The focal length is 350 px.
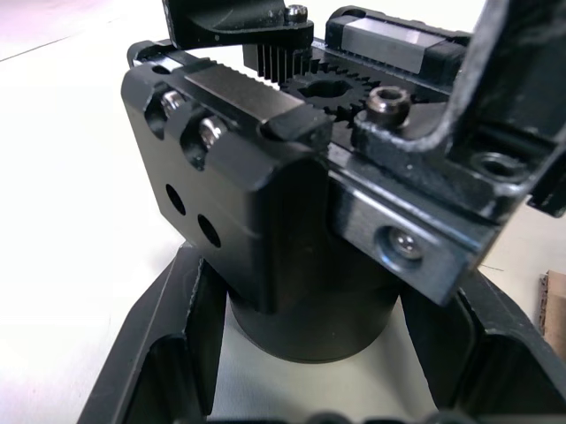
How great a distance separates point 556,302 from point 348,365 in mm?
64

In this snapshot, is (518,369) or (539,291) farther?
(539,291)

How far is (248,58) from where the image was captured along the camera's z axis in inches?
3.14

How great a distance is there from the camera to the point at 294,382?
0.280 feet

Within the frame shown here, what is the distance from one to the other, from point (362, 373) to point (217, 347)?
1.53 inches

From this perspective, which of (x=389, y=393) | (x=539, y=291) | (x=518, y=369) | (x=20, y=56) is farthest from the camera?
(x=20, y=56)

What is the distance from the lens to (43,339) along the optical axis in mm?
92

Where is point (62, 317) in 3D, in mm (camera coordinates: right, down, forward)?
(-62, 30, 96)

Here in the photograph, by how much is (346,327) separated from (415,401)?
29 mm

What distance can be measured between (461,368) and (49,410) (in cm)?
9.0

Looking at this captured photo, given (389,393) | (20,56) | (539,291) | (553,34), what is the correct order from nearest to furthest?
1. (553,34)
2. (389,393)
3. (539,291)
4. (20,56)

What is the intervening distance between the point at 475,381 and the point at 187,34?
81 millimetres

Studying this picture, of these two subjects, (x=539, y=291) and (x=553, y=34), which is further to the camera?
(x=539, y=291)

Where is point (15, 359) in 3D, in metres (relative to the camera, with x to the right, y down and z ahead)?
(-0.069, 0.039, 0.088)

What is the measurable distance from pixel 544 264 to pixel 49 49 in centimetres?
29.8

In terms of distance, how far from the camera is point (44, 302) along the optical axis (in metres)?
0.099

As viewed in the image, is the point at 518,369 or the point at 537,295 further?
the point at 537,295

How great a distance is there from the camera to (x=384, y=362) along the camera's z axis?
89 millimetres

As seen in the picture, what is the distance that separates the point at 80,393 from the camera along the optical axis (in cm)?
8.3

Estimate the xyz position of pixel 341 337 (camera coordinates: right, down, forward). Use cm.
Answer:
(1.3, 2.8, 7.5)

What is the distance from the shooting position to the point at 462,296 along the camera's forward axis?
0.207ft

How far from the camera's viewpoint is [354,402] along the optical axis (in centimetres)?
8.3

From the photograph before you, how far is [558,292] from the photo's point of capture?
10.1 centimetres
